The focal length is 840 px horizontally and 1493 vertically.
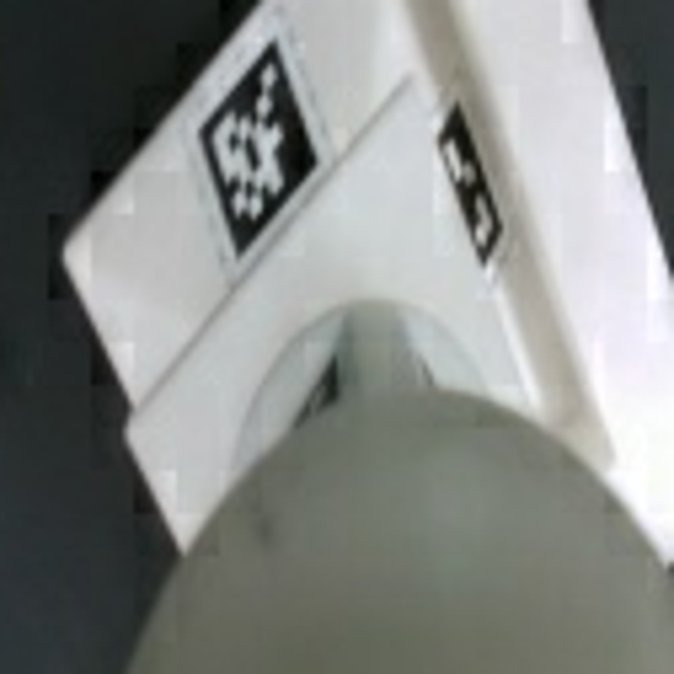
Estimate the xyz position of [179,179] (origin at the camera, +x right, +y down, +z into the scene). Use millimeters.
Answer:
(-34, -19, 182)

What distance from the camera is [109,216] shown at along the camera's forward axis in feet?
0.608

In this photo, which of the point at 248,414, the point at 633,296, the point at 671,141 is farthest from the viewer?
the point at 671,141

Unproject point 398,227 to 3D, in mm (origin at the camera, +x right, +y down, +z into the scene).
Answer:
(10, -10, 136)

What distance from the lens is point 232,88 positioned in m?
0.181

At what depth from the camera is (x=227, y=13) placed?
189 mm

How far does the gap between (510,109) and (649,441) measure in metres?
0.053

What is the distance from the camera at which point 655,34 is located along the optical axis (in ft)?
0.643

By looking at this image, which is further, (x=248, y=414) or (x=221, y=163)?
(x=221, y=163)

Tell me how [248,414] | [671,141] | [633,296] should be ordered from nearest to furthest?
1. [248,414]
2. [633,296]
3. [671,141]

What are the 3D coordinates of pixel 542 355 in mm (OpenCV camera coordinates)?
(47, 2, 193)

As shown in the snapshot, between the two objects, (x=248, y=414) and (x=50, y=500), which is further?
(x=50, y=500)

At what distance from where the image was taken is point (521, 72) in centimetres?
16.5

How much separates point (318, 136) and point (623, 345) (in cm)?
6.9

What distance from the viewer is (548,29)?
16.4cm

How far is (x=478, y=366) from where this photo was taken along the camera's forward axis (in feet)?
0.463

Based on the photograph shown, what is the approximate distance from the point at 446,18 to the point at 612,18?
44 mm

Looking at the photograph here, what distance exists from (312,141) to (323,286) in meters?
0.042

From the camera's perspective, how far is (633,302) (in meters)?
0.176

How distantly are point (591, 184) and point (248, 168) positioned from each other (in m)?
0.070

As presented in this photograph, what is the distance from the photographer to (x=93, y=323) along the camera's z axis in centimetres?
19.8

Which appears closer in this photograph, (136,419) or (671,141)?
(136,419)

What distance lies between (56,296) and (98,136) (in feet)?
0.078
